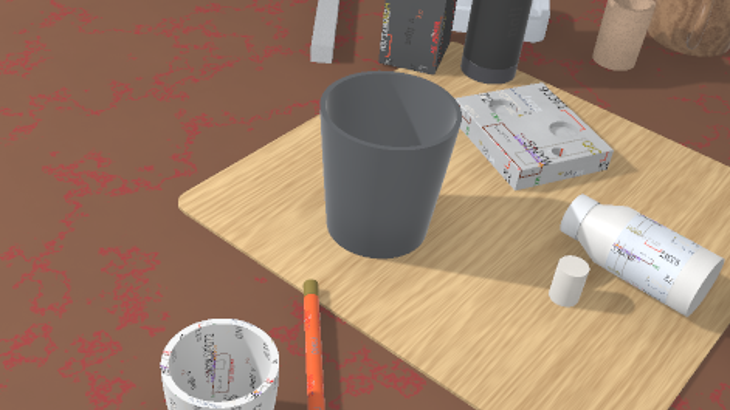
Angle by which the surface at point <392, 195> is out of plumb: 6°
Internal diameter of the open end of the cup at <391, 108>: 8.3 cm
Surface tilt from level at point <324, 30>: 0°
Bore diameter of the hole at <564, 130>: 2.5 cm
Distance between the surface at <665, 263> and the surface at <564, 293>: 6.6 cm
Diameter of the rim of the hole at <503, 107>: 2.4 cm
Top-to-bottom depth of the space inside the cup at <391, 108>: 9.5 cm
